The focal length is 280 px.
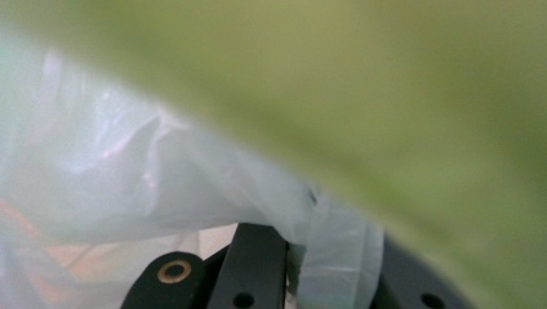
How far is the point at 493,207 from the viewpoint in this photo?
0.492 feet
